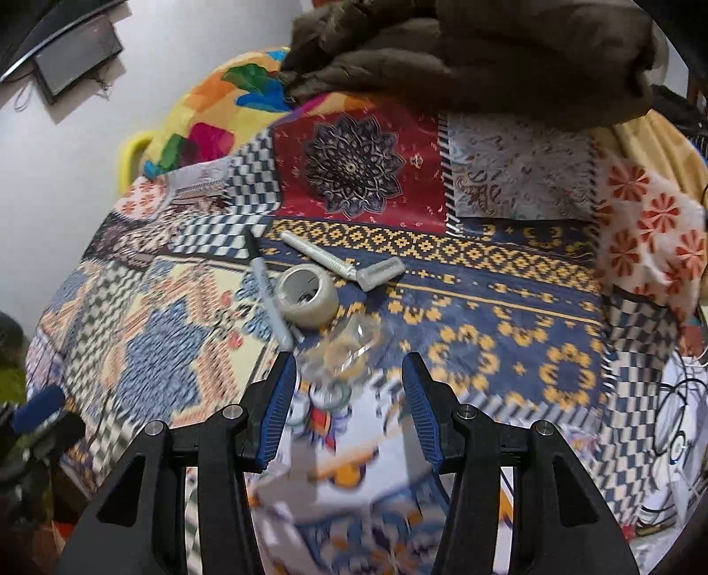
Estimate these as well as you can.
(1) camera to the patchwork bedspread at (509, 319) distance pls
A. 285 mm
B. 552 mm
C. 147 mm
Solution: C
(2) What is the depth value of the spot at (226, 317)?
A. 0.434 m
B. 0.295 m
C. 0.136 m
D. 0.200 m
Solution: D
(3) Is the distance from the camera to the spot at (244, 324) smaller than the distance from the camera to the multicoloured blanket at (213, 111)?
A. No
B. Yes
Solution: B
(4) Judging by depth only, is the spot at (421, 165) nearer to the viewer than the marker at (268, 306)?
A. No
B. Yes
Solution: A
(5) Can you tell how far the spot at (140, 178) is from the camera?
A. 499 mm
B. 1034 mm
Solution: A
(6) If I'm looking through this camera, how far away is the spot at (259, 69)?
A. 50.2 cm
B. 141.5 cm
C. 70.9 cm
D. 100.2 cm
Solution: A
